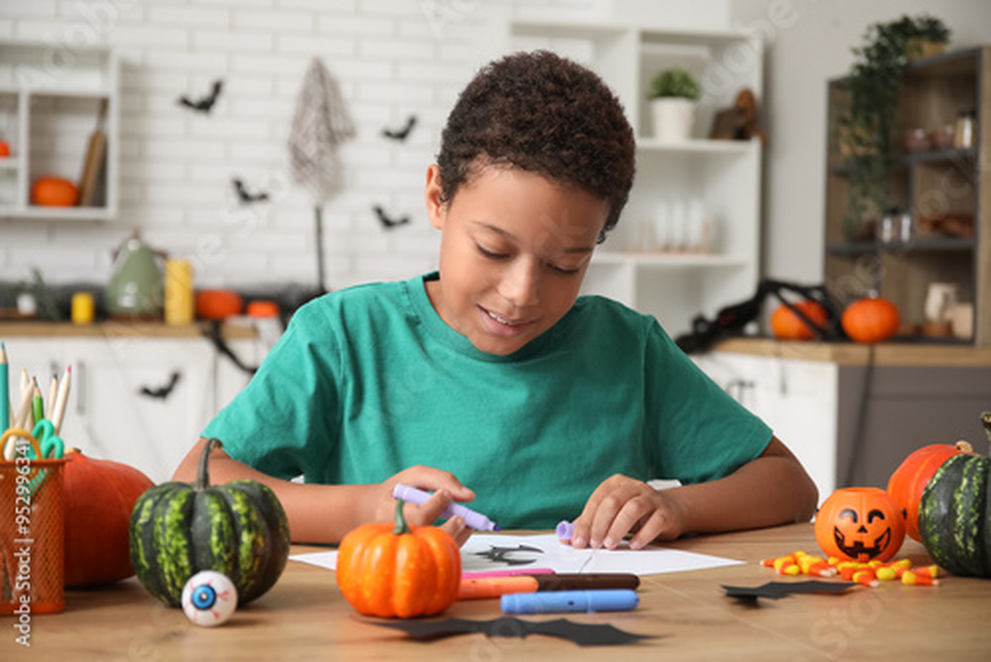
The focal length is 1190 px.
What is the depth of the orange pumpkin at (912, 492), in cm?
129.8
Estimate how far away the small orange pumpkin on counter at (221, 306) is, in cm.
464.3
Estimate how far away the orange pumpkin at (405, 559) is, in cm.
91.4
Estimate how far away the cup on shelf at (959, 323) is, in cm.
380.5
